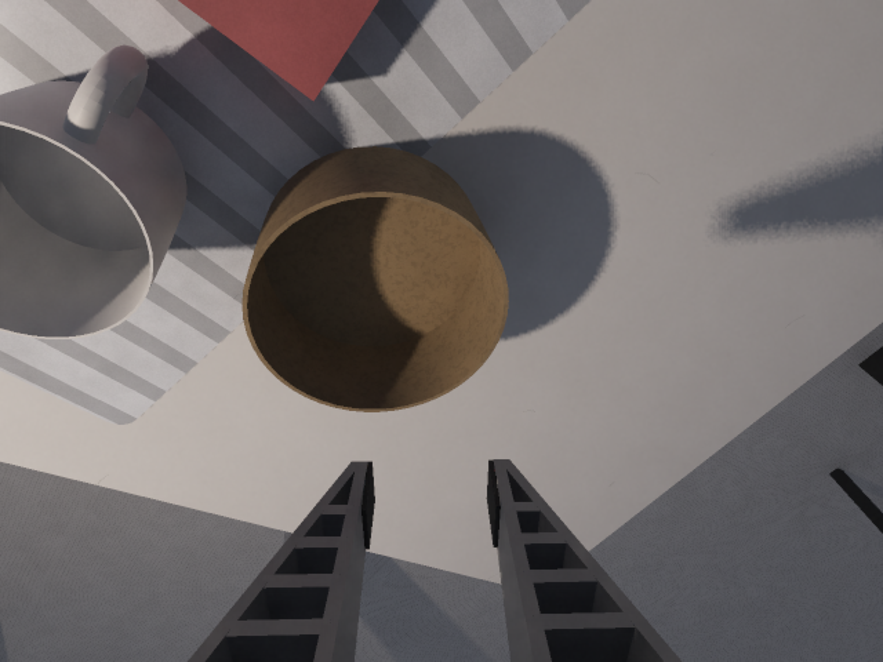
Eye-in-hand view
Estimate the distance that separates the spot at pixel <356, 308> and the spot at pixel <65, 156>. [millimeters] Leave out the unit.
144
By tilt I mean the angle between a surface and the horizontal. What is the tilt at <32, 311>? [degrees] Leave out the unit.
88
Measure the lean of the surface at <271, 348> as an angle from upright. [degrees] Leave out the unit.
0
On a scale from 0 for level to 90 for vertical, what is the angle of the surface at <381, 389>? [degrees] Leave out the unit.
90
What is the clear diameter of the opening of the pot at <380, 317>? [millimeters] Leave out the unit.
111
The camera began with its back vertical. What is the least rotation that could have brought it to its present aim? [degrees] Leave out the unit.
53
